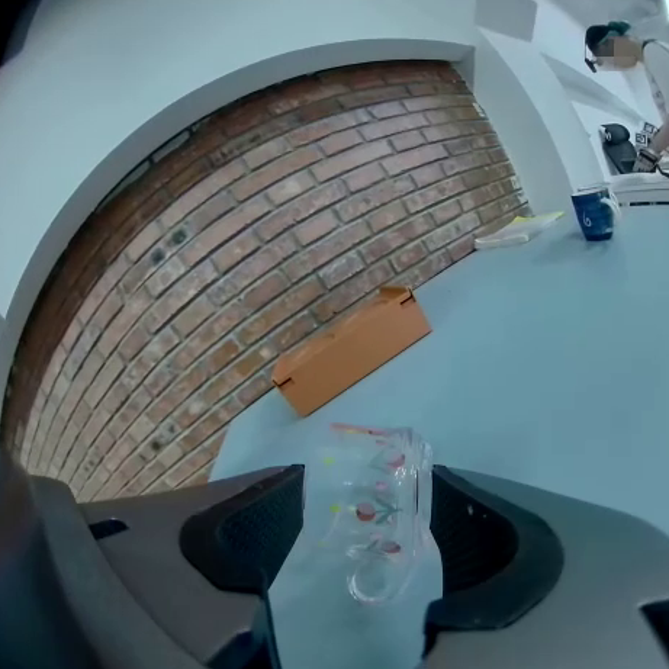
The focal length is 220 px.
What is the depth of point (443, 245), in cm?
56.7
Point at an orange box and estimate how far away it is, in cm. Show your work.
Position in the image: (354, 350)
Edge pixels: (283, 394), (417, 302)
Apparent size = √((417 - 283)² + (394 - 302)²) = 163 px
Physical size ≈ 23.6 cm
Depth = focal length × physical size / apparent size = 220 × 23.6 / 163 = 31.9 cm
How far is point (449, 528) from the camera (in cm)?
7.0
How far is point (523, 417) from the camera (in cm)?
14.8
